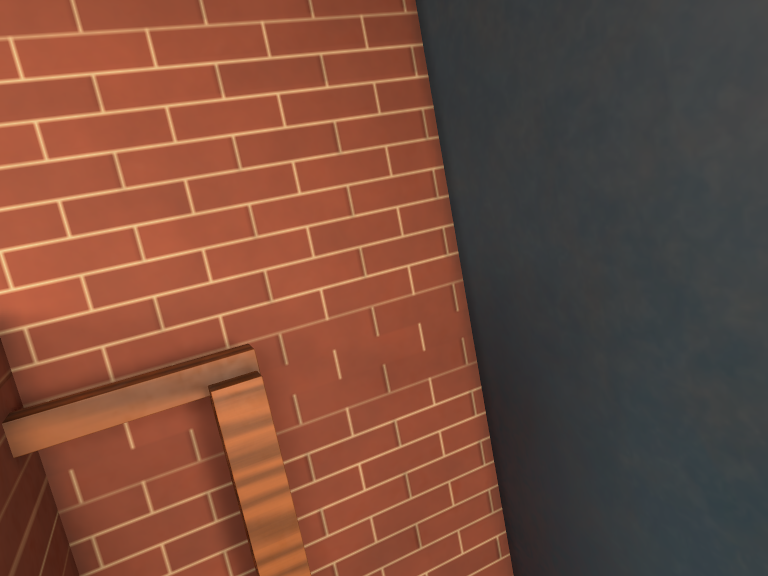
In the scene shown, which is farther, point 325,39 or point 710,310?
point 325,39

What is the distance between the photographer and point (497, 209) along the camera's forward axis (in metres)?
1.151

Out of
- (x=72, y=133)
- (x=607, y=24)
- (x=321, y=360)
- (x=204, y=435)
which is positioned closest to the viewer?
(x=607, y=24)

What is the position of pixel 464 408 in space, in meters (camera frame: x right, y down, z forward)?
(0.204, 0.305, 1.383)

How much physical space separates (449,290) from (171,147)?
69.3 centimetres

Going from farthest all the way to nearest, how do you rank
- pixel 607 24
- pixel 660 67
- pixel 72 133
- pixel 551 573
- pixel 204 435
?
pixel 551 573 > pixel 204 435 > pixel 72 133 > pixel 607 24 > pixel 660 67

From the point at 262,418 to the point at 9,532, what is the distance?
15.19 inches

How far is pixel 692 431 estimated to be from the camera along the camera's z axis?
84.5cm

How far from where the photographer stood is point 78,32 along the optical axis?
3.188 feet

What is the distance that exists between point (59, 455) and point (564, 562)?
109.5 centimetres

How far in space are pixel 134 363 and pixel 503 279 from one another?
2.541 feet

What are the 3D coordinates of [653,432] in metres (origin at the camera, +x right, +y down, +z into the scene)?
(0.452, 0.243, 0.917)

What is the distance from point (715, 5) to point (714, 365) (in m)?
0.474

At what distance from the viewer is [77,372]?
3.338ft

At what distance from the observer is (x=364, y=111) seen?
3.953ft

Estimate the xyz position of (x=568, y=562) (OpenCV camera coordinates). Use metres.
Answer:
(0.419, 0.624, 1.241)

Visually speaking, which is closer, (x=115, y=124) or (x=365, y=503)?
(x=115, y=124)

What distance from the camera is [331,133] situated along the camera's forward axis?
3.866 ft

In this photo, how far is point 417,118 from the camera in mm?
1259

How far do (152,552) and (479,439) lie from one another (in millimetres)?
790

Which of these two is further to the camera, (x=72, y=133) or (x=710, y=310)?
(x=72, y=133)

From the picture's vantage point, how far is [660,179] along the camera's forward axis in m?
0.786

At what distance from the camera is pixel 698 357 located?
2.633 feet
